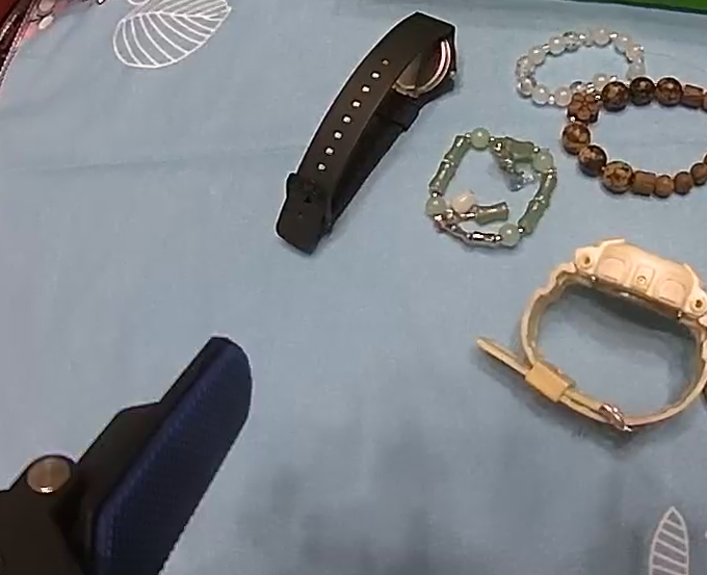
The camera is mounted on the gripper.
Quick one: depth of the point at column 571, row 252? ~22.7 cm
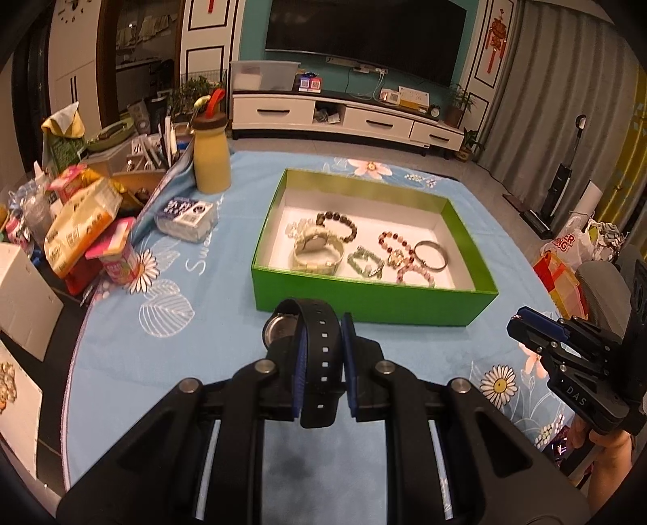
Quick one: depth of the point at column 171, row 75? ~229.9 cm
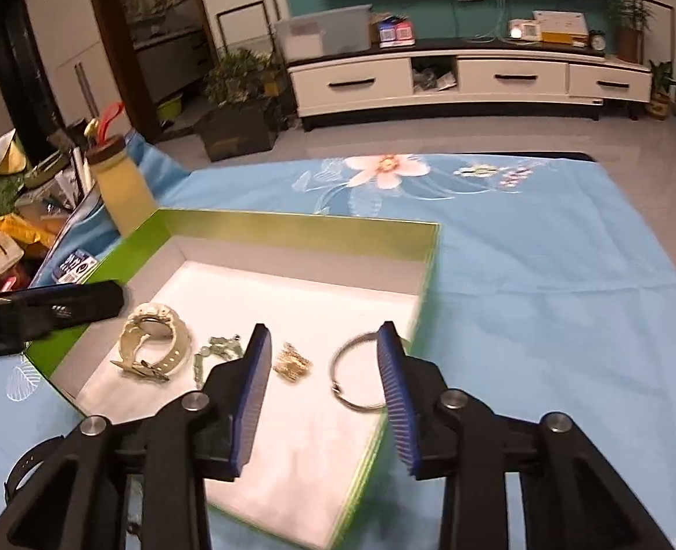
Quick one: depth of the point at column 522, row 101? ~147.9 cm
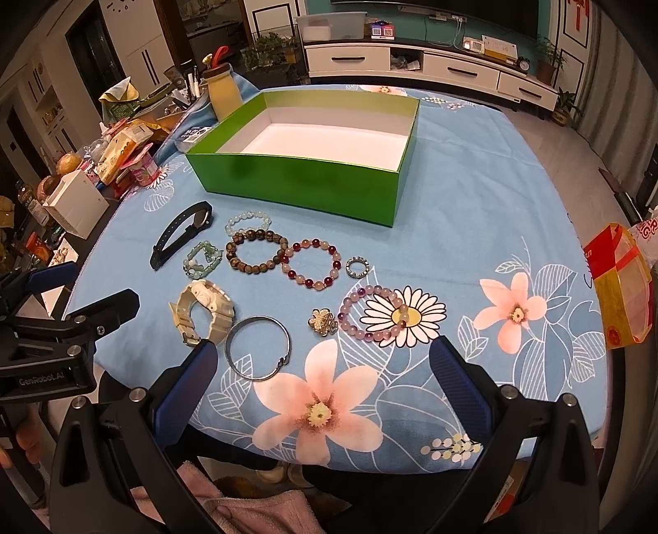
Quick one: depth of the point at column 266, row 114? ~39.9 cm
